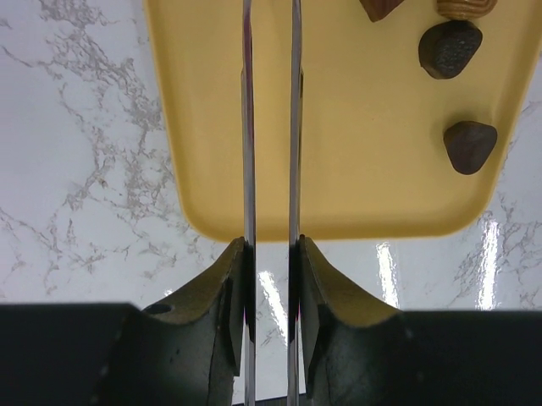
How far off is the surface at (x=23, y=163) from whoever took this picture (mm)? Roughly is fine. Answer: 231 mm
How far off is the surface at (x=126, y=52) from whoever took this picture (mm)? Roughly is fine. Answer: 197 mm
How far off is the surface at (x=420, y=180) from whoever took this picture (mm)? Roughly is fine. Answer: 240 mm
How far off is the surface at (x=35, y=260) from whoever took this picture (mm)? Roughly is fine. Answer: 273 mm
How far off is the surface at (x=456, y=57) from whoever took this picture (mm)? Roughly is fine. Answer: 185 mm
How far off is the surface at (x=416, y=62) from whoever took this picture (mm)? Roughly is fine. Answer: 200 mm
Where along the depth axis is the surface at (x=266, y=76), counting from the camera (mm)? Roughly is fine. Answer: 202 mm
